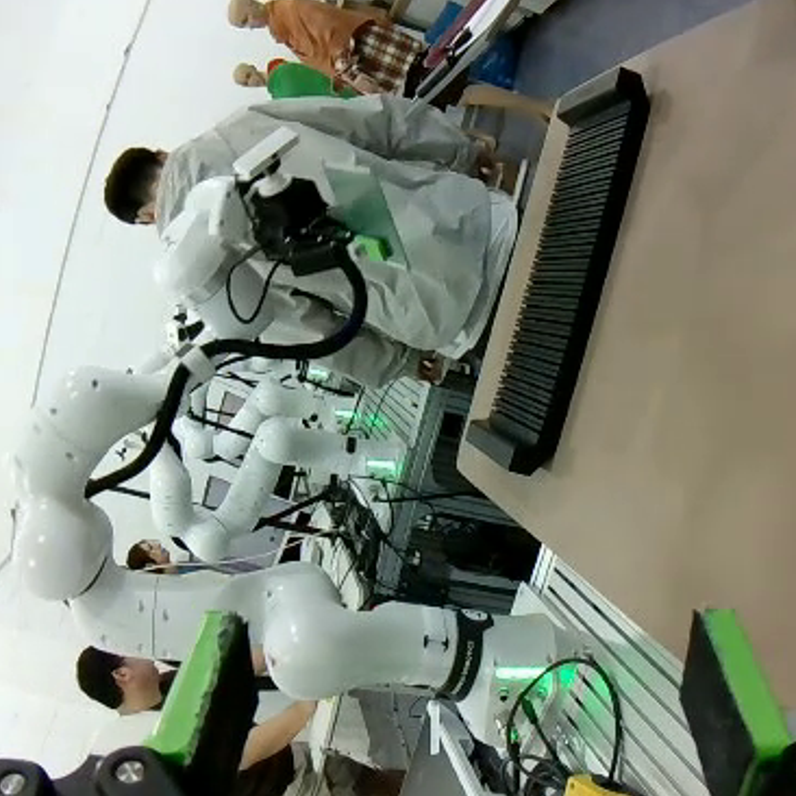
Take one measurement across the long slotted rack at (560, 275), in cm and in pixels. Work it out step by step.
Actual span ~ 47.7 cm
Edge pixels: (504, 467), (618, 70)
Apparent span = sqrt((618 - 504)**2 + (467 - 70)**2) = 413 px
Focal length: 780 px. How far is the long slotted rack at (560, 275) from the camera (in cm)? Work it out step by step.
Distance from the camera = focal length * actual span / apparent span = 780 * 47.7 / 413 = 90.1 cm
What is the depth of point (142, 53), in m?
4.32
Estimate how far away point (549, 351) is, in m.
0.90
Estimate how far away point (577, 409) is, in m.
0.85
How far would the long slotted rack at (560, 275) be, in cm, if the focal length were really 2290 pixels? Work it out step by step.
Distance from the camera = focal length * actual span / apparent span = 2290 * 47.7 / 413 = 264.5 cm
